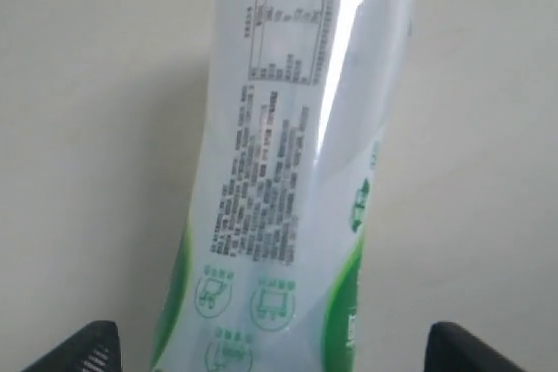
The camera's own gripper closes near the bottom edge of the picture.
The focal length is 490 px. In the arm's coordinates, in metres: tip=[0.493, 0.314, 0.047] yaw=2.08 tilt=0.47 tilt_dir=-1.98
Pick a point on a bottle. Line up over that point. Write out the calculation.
Bottle: pixel (273, 251)
Spot straight below the gripper: (286, 351)
Error right in the picture ≈ -0.005 m
Error up in the picture ≈ 0.026 m
Picture right, in the arm's axes = (cos(yaw), sin(yaw)) = (cos(2.08), sin(2.08)) = (-0.487, 0.873)
Picture up, in the arm's axes = (-sin(yaw), cos(yaw)) = (-0.873, -0.487)
Move = error right × picture right + error up × picture up = -0.005 × (-0.487, 0.873) + 0.026 × (-0.873, -0.487) = (-0.020, -0.017) m
New position = tip + move = (0.493, 0.314) + (-0.020, -0.017) = (0.473, 0.297) m
Length of the move = √((-0.020)² + (-0.017)²) = 0.026 m
Already lined up (within 0.02 m)? 0.026 ≥ 0.02, so no
